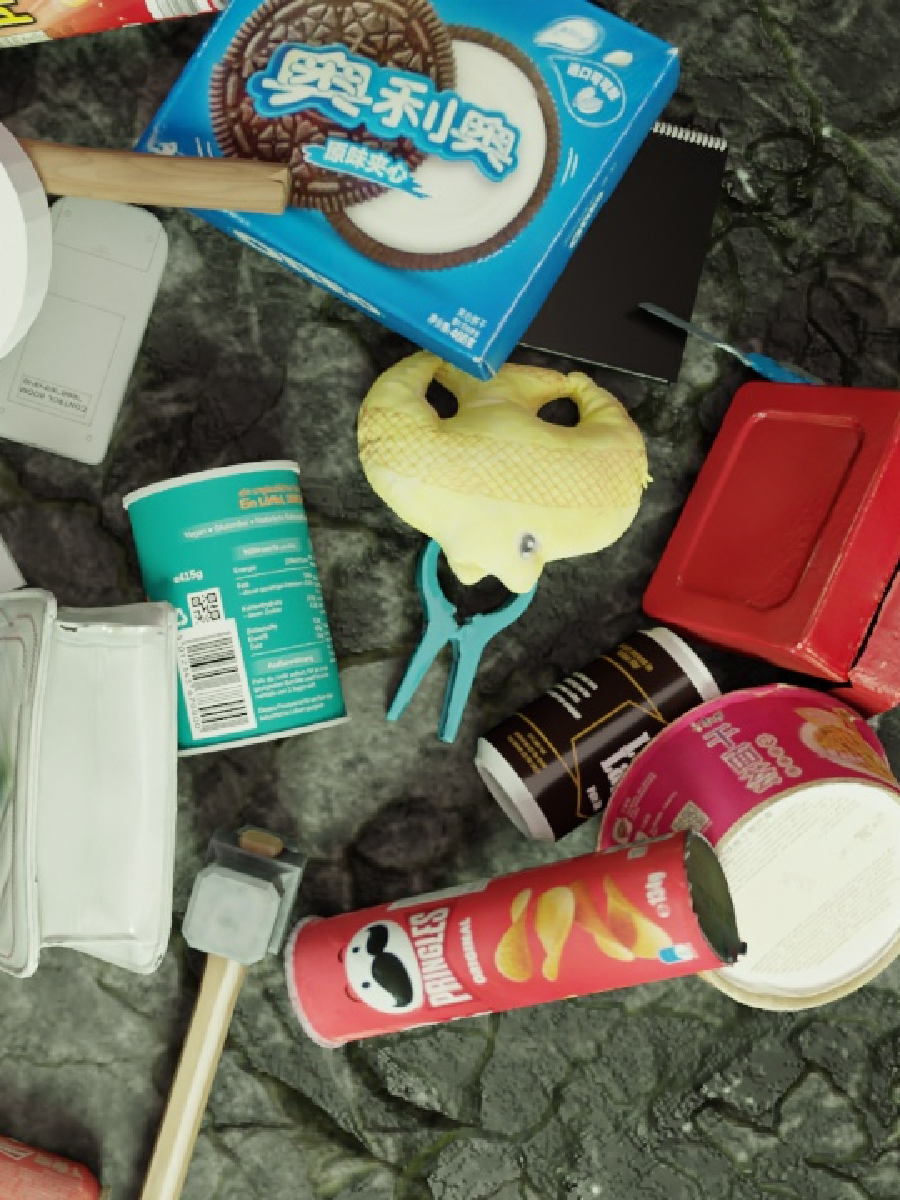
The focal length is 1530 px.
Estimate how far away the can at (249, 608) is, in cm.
84.4
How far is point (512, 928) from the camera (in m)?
0.76
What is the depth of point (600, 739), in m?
0.82
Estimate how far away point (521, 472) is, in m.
0.83
